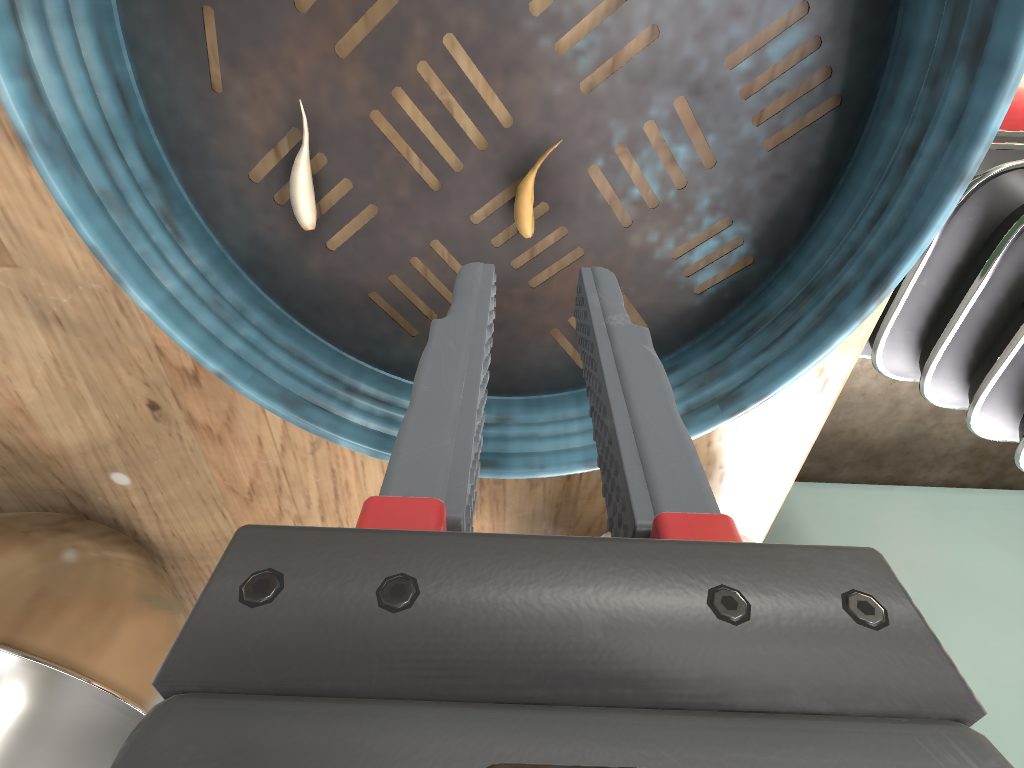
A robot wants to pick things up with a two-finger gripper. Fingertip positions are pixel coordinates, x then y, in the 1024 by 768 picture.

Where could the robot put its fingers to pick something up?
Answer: [[272, 166], [341, 190]]

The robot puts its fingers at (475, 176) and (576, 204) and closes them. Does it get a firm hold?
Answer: Yes

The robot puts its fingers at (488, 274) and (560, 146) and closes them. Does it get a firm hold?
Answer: No

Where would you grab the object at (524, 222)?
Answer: [[488, 176], [566, 200]]

